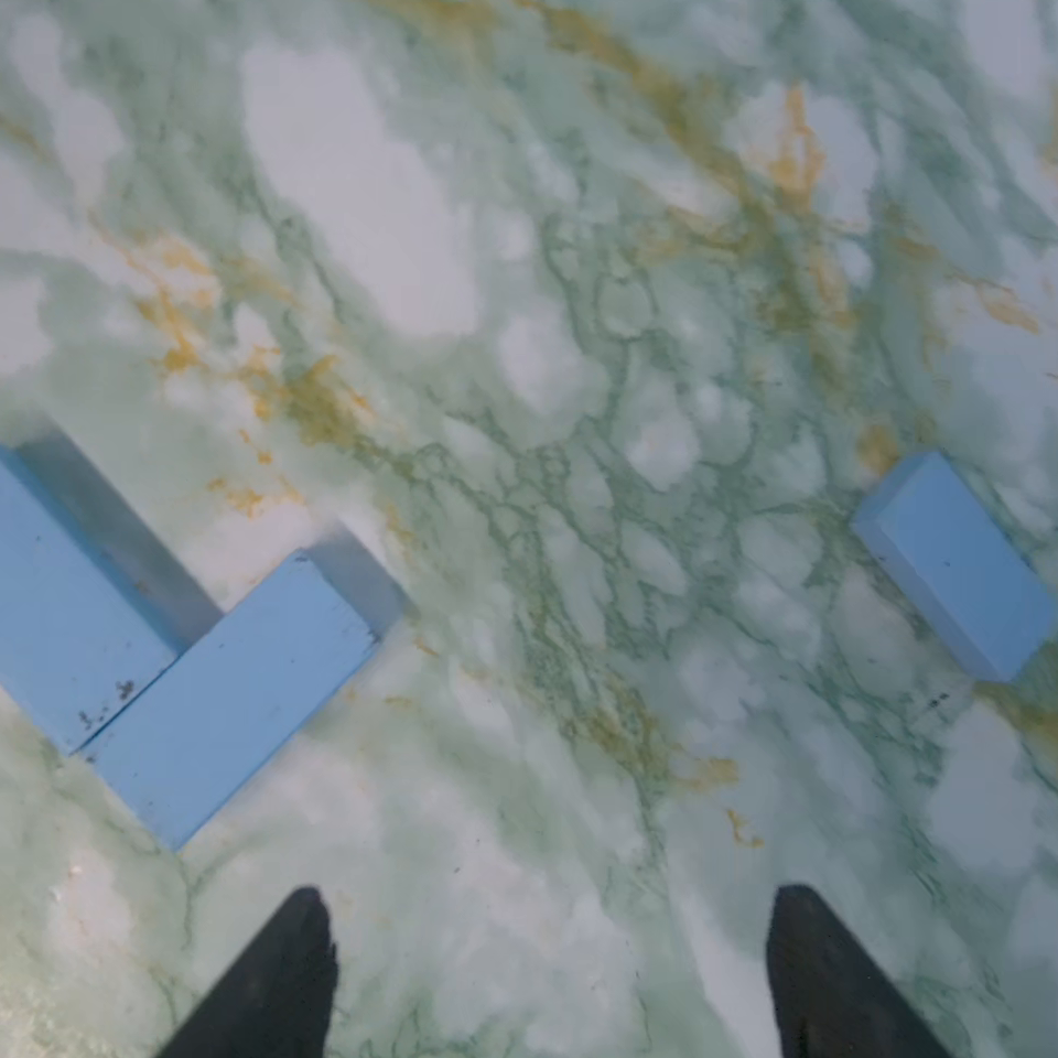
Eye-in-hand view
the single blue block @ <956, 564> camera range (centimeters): 21
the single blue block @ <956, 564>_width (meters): 0.03
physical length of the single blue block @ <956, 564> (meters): 0.07
